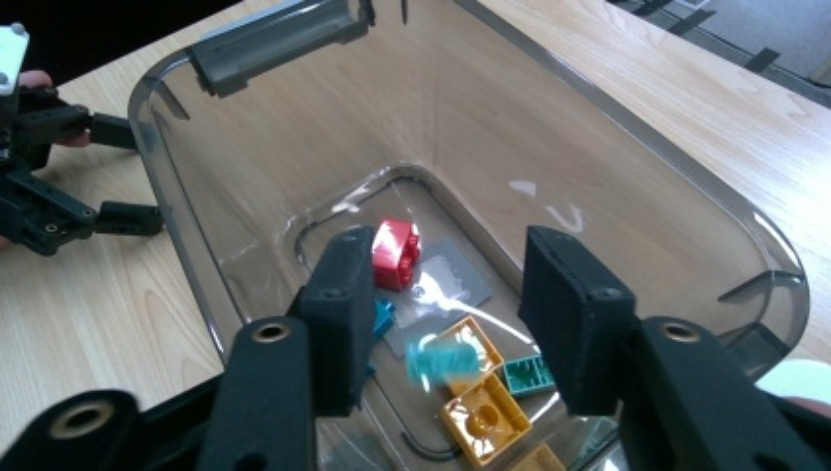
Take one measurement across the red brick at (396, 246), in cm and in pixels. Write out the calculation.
Actual span: about 4.3 cm
Endpoints: (396, 220), (396, 291)
Span in pixels = 291 - 220 = 71 px
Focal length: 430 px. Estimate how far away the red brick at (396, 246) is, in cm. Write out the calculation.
Depth = focal length * actual span / span in pixels = 430 * 4.3 / 71 = 26.0 cm
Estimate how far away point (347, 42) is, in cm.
23.9
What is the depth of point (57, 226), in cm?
24.6
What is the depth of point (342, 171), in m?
0.31
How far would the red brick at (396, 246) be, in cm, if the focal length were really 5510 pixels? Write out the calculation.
Depth = focal length * actual span / span in pixels = 5510 * 4.3 / 71 = 333.7 cm
